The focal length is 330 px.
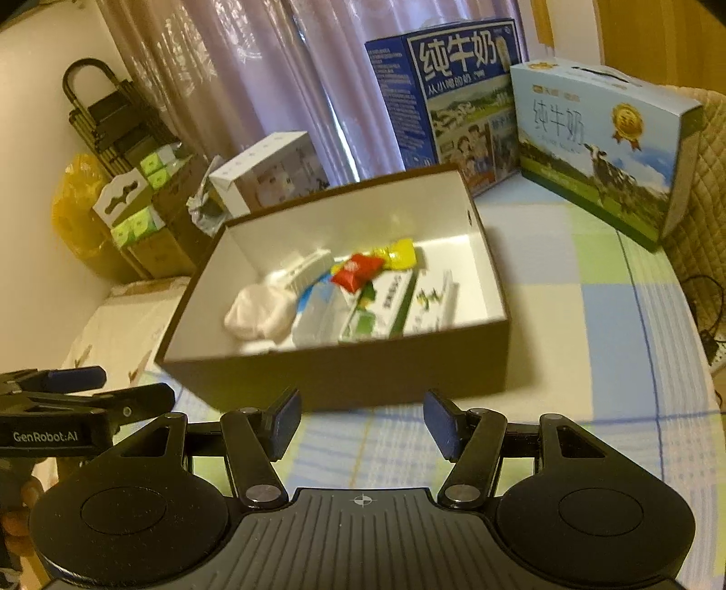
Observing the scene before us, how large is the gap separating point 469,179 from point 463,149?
5.4 centimetres

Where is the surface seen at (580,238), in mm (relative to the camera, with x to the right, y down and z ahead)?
(305, -107, 397)

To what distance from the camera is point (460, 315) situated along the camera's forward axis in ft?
1.26

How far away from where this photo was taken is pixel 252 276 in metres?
0.53

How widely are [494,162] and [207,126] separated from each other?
1.64 metres

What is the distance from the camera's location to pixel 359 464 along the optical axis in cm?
31.1

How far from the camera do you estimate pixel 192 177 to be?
1195 mm

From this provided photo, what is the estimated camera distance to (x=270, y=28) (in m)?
1.02

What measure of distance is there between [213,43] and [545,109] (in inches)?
60.50

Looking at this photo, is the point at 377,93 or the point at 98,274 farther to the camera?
the point at 98,274

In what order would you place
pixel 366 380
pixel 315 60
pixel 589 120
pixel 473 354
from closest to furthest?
pixel 473 354, pixel 366 380, pixel 589 120, pixel 315 60

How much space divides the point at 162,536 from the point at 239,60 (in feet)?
5.72

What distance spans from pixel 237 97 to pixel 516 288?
5.311 feet

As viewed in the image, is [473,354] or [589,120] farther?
[589,120]

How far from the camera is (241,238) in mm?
490

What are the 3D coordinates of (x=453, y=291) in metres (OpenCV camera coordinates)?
(0.112, -0.028, 0.408)

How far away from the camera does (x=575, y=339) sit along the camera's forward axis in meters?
0.32

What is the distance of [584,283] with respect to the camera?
1.153 feet

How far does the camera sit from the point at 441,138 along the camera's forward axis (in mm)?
419

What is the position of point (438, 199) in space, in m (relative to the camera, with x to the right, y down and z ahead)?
(0.099, -0.151, 0.420)

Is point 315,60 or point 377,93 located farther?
point 377,93

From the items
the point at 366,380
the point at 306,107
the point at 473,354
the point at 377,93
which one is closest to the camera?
the point at 473,354

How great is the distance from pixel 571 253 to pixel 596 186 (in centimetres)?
11.8
